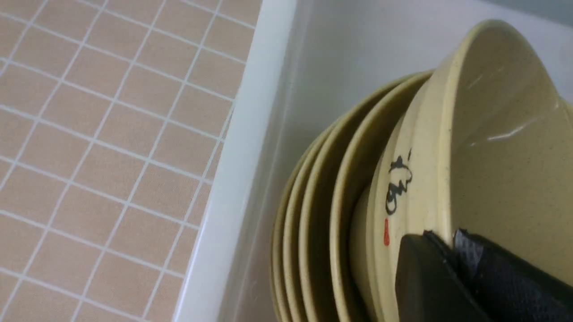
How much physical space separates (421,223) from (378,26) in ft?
1.094

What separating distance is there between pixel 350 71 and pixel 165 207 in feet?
0.698

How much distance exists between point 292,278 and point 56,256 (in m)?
0.230

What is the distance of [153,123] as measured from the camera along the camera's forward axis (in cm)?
35.7

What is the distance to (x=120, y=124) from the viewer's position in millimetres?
353

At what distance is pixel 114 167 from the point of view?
0.342 meters

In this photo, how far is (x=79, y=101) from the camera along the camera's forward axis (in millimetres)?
356

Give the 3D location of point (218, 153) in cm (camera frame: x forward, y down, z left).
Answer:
(35.9, -1.1, 6.2)

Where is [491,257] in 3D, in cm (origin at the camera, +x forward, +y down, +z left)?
(9.8, 2.2, -4.9)

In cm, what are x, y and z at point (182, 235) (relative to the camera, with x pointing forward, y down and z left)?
(33.6, 5.8, 8.8)

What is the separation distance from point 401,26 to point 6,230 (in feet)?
1.298

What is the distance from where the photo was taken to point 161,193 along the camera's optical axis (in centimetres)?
34.2

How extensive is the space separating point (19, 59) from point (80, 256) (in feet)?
0.614

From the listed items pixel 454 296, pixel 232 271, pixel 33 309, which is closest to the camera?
pixel 454 296

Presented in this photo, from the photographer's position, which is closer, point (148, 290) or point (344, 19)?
point (148, 290)

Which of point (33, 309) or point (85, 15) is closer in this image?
point (33, 309)

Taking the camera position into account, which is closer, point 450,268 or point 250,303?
point 450,268

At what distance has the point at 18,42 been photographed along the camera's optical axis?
0.365 meters

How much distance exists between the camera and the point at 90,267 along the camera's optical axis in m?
0.318

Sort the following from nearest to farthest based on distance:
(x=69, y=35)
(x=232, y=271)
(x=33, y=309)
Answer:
(x=232, y=271) → (x=33, y=309) → (x=69, y=35)

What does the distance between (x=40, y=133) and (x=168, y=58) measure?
0.413 ft

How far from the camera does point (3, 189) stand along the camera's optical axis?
323mm

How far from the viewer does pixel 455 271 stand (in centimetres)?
10.5
